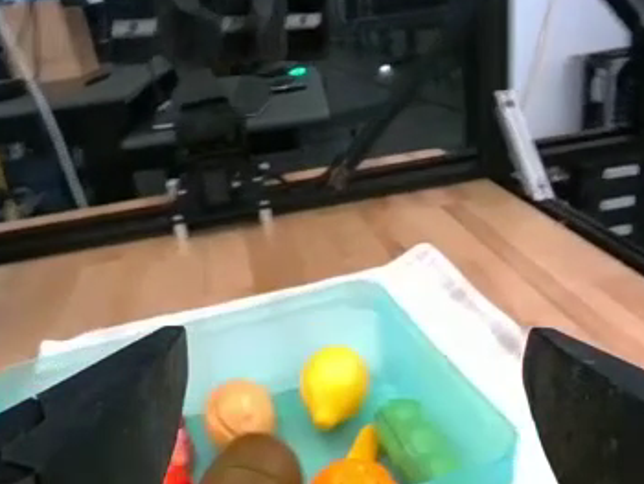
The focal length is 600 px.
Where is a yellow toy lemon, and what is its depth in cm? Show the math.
Pixel: (333, 376)
Edge pixels: (319, 350), (349, 417)
Span in pixels = √((349 - 319)² + (417 - 350)²) = 73 px
Actual span ≈ 4.5 cm
Depth = focal length × actual span / span in pixels = 600 × 4.5 / 73 = 37.0 cm
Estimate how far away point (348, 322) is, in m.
0.418
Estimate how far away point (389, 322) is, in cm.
38.8
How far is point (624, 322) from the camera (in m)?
0.450
